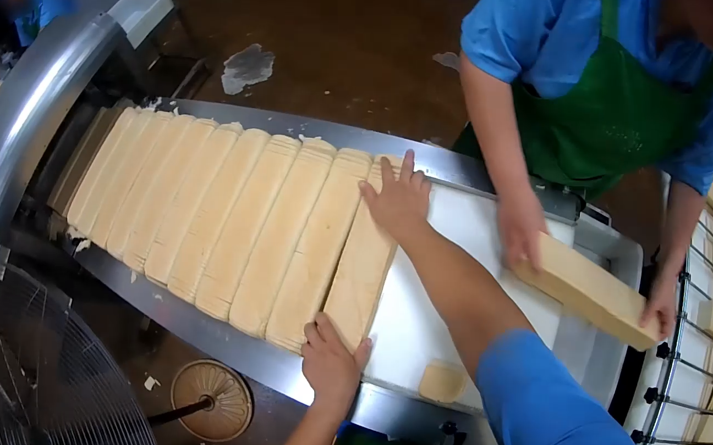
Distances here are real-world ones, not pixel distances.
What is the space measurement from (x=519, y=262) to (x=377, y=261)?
238mm

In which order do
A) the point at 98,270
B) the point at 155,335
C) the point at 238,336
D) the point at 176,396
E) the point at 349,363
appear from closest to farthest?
the point at 349,363, the point at 238,336, the point at 98,270, the point at 176,396, the point at 155,335

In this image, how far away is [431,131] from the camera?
1.767m

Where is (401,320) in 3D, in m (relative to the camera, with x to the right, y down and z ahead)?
(0.083, 0.176, 0.590)

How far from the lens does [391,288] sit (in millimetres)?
615

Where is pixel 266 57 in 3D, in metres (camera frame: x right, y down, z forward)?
(-0.588, -1.113, 2.016)

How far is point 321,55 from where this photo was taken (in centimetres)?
189.1

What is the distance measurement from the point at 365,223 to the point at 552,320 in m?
0.408

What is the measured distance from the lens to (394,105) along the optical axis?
1828 millimetres

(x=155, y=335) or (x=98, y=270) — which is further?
(x=155, y=335)

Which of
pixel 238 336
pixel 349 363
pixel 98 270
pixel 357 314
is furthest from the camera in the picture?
pixel 98 270

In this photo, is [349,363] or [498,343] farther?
[349,363]

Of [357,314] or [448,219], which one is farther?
[448,219]

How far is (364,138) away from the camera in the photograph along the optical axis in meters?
0.695

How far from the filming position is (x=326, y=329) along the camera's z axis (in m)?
0.514

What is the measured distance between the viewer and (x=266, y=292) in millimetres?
563

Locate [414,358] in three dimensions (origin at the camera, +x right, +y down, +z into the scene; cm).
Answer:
(10.6, 24.3, 56.6)

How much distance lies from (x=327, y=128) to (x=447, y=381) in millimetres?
565

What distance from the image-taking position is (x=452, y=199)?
63.0 centimetres

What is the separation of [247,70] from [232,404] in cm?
197.8

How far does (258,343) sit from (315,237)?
0.224 metres

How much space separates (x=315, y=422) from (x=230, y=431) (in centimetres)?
127.6

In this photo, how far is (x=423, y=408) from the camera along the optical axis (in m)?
0.508
